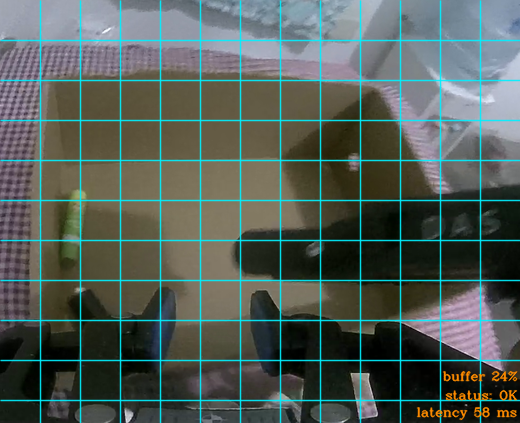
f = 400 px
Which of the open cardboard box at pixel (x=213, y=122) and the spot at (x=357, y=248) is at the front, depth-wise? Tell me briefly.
The spot at (x=357, y=248) is nearer the lens.

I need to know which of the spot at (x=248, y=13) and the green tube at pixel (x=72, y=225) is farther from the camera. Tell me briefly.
The spot at (x=248, y=13), it's more distant.

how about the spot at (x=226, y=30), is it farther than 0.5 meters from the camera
Yes

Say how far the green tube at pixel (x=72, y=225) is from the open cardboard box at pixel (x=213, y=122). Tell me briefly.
The distance is about 0.156 meters.

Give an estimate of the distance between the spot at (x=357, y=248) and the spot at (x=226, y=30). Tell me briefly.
Straight line: 0.988 meters.

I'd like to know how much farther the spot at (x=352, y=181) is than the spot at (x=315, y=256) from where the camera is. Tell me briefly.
Estimated 0.303 meters.

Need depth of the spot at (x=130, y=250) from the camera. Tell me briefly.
It's roughly 0.321 meters from the lens.

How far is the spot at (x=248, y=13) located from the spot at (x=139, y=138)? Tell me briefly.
Somewhere around 0.696 meters.

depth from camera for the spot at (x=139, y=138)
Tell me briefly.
Looks like 0.345 meters.

